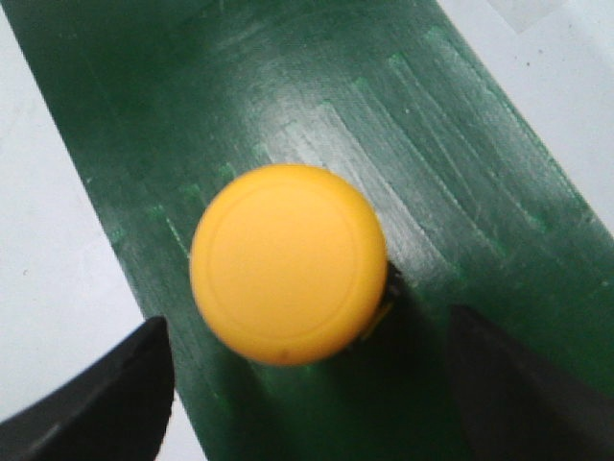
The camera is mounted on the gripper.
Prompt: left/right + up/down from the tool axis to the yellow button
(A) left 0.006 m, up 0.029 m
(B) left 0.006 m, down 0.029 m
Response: (A)

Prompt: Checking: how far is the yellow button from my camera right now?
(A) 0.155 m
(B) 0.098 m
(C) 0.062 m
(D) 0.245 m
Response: (B)

